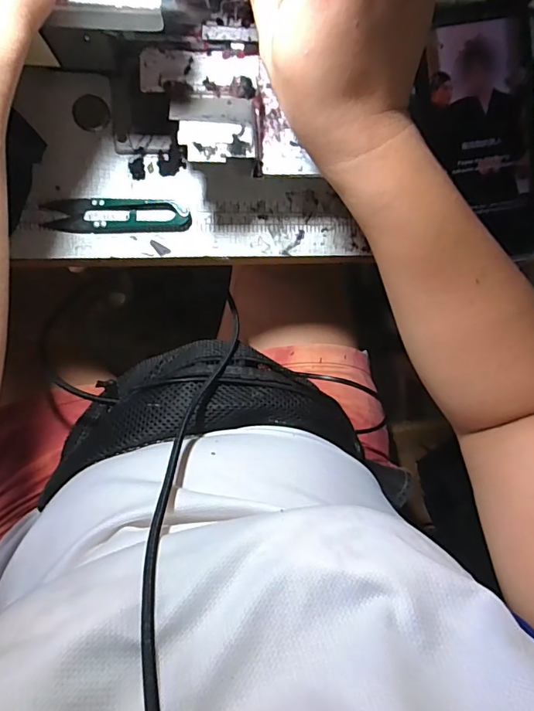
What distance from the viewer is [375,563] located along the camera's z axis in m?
0.208

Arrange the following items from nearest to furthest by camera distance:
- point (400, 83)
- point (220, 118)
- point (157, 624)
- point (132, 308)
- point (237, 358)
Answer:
point (157, 624) → point (400, 83) → point (220, 118) → point (237, 358) → point (132, 308)

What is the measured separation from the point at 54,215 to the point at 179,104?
119 mm

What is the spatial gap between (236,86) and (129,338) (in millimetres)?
788

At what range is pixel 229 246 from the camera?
0.345 m

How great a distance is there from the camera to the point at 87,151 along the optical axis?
333 mm

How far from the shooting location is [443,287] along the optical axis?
250 millimetres

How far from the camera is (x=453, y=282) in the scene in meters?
0.248

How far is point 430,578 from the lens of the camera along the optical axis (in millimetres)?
203

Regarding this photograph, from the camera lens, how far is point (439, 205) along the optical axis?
9.26 inches

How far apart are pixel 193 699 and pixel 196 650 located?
19 mm

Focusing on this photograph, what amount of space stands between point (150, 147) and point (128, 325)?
72.1 centimetres

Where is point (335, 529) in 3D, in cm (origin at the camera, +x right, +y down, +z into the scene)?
(3.4, 8.6, 22.8)

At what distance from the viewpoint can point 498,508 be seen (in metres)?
0.248

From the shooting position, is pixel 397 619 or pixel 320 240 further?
pixel 320 240

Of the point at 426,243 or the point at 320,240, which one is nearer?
the point at 426,243

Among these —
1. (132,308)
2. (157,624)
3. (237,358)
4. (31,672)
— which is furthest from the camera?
(132,308)

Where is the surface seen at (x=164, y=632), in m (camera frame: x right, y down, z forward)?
(-0.044, 0.119, 0.197)

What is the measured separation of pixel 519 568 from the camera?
0.726 feet

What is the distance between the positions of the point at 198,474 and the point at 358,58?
24.5 cm

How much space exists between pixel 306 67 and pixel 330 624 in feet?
0.789

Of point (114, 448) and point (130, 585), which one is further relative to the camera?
point (114, 448)

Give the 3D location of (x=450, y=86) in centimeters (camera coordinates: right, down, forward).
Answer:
(12.5, -18.3, 31.3)
